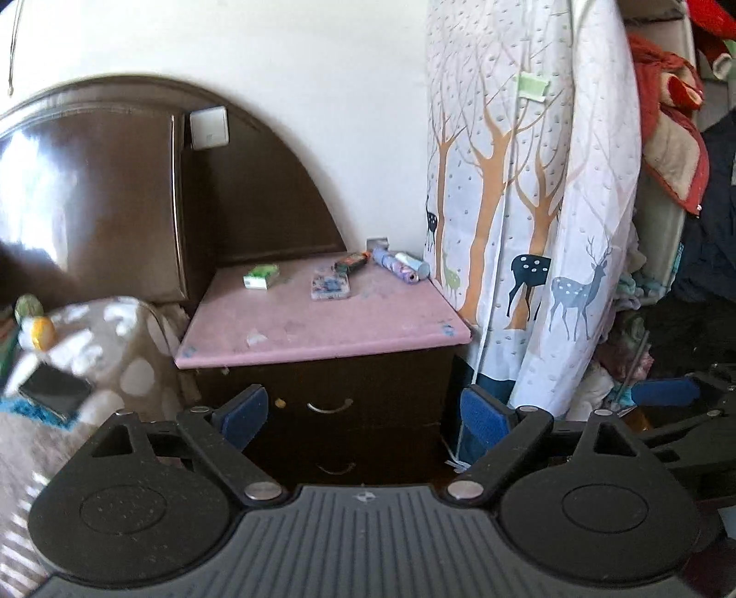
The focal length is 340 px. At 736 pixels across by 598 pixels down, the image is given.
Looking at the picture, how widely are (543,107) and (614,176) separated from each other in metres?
0.131

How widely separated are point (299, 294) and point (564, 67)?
0.602 metres

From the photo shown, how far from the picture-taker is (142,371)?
0.463 m

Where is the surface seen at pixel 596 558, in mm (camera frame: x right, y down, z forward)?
(38, 41, 35)

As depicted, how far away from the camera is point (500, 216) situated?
47.6cm

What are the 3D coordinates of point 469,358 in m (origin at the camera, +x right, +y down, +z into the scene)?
(0.195, 0.094, 0.614)

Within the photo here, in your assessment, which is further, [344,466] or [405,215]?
[405,215]

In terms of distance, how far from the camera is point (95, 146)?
1.644ft

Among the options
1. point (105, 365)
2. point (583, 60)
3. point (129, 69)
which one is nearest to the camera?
point (583, 60)

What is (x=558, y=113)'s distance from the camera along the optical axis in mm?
357

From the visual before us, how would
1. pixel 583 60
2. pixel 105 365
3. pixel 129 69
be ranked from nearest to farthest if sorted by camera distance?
1. pixel 583 60
2. pixel 105 365
3. pixel 129 69

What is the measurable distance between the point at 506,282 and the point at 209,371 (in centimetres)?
48.5

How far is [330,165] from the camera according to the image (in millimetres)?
750

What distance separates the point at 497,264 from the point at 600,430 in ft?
1.487

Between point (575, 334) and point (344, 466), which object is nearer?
point (575, 334)

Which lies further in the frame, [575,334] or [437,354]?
[437,354]

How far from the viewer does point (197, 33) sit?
51.7 centimetres

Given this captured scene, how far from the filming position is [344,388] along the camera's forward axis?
0.562m

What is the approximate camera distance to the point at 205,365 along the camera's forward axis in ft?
1.587

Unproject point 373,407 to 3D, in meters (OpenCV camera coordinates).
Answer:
(0.016, 0.179, 0.599)

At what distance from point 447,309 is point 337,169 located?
0.416 meters

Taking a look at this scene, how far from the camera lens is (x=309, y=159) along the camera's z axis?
0.735 metres

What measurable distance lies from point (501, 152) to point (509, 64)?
13.8 cm
